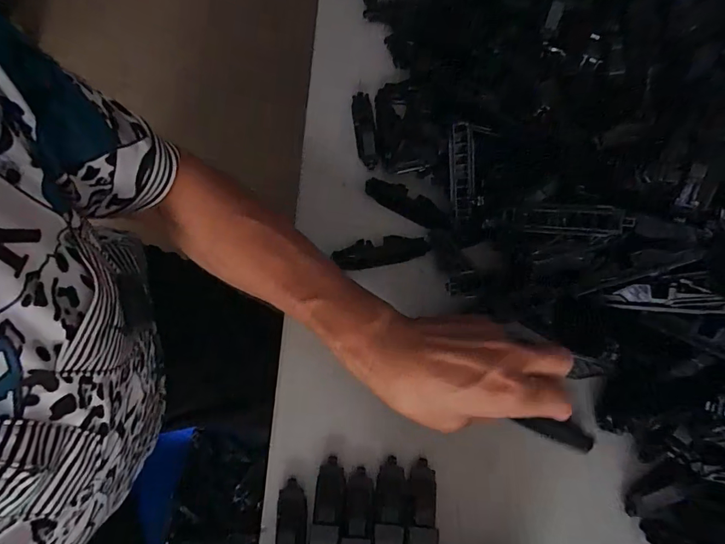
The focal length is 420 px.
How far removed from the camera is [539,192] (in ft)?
0.991

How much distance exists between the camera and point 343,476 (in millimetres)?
284

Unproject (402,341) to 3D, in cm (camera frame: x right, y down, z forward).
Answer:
(2.4, 4.2, 25.6)

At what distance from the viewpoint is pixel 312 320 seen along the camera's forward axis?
26.9 cm

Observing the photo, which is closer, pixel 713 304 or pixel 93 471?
pixel 93 471

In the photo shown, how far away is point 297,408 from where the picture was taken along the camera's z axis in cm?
30.5

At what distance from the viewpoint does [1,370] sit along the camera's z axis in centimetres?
18.3

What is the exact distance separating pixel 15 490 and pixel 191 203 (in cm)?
18.1

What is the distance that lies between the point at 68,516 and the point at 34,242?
148 millimetres

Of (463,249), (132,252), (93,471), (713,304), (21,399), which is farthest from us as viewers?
(132,252)

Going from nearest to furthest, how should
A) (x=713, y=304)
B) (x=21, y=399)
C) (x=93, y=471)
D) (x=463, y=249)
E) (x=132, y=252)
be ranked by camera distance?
(x=21, y=399) → (x=93, y=471) → (x=713, y=304) → (x=463, y=249) → (x=132, y=252)

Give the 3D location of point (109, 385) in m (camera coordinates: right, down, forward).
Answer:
(-0.141, 0.063, 0.235)

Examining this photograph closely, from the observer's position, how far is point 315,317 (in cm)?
26.7

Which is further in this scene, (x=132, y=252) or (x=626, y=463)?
(x=132, y=252)

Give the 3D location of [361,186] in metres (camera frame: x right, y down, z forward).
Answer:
(-0.001, -0.076, 0.376)

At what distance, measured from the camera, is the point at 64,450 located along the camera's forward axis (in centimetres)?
21.6

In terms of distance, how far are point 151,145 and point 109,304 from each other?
113 mm

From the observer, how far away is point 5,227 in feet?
0.594

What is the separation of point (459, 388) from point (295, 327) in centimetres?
13.1

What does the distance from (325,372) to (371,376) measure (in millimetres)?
68

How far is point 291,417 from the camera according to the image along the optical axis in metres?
0.302

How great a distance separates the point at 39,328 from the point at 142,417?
15.3 cm

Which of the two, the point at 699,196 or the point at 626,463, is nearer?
the point at 699,196
